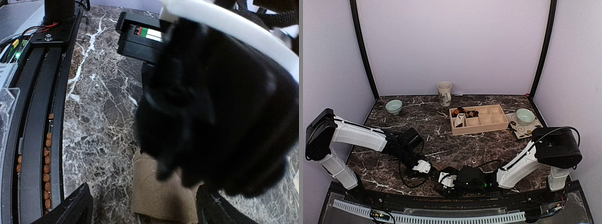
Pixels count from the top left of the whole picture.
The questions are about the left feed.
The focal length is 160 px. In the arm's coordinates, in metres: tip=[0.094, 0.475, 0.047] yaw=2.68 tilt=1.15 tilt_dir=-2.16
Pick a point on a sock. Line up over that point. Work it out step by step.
Sock: at (161, 193)
Going straight down, the gripper lands at: (139, 197)
Offset right in the picture ~ 0.014 m
Offset up in the picture ~ 0.003 m
Picture right, in the arm's axes = (cos(yaw), sin(yaw)) = (cos(2.68), sin(2.68)) = (-0.895, 0.445)
Picture up, in the arm's axes = (-sin(yaw), cos(yaw)) = (-0.445, -0.895)
Move = offset right * picture right + offset up * picture up = 0.014 * (-0.895, 0.445) + 0.003 * (-0.445, -0.895) = (-0.014, 0.004) m
Target = tip + move = (0.094, 0.475) + (-0.014, 0.004) = (0.080, 0.479) m
Distance to move = sqrt((-0.014)**2 + 0.004**2) = 0.015 m
Lined up before moving (within 0.02 m)? 0.015 < 0.02, so yes
